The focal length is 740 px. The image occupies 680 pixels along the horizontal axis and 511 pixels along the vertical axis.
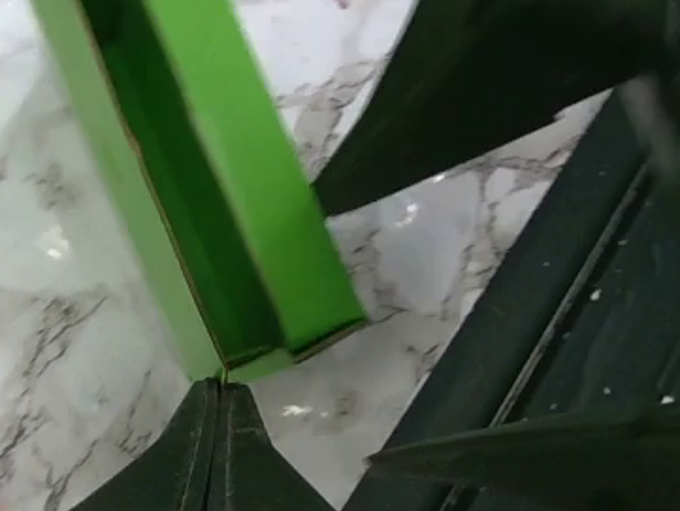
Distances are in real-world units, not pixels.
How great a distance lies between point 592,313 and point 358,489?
11.8 centimetres

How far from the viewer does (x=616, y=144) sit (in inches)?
12.59

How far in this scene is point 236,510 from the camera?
8.1 cm

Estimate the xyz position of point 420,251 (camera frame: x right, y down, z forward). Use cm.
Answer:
(2.9, -0.1, 27.6)

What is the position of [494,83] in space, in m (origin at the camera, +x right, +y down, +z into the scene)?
(0.030, -0.033, 0.151)

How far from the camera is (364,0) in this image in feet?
0.95

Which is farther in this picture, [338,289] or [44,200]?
[44,200]

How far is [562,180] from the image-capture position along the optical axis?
30.6 cm

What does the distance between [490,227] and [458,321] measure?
39 millimetres

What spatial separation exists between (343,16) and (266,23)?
1.22 inches

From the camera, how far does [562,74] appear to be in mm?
156

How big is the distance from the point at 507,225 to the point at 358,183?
12.6 cm

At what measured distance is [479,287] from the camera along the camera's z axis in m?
0.28

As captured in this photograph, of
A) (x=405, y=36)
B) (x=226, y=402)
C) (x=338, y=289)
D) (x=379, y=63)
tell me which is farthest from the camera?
(x=379, y=63)

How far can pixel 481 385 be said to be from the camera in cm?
27.6

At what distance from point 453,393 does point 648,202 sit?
12.1 centimetres

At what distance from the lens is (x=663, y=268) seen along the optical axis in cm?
31.4

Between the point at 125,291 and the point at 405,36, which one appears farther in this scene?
the point at 125,291

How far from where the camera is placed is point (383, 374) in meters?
0.26

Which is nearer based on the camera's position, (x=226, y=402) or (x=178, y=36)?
(x=226, y=402)

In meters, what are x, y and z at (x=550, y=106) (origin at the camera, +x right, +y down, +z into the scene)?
(0.046, -0.032, 0.171)

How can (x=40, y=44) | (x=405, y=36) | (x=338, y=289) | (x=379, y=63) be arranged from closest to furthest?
(x=405, y=36), (x=338, y=289), (x=40, y=44), (x=379, y=63)

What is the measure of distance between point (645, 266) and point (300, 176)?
0.19m
